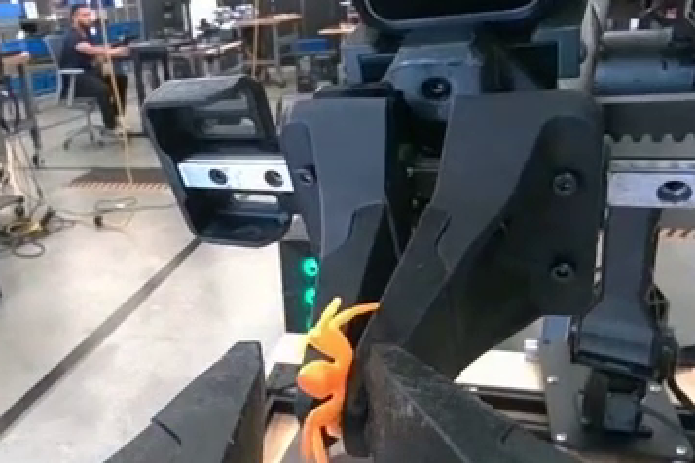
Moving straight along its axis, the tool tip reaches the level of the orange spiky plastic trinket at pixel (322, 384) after 8 millimeters.
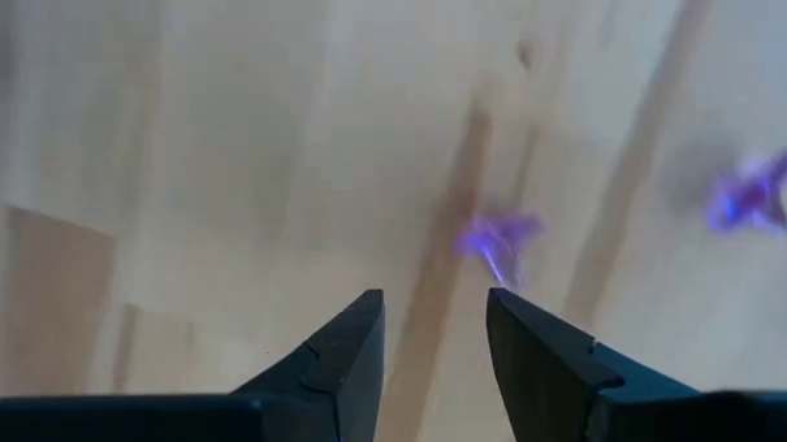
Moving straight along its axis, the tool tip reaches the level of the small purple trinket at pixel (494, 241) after 20 millimeters.
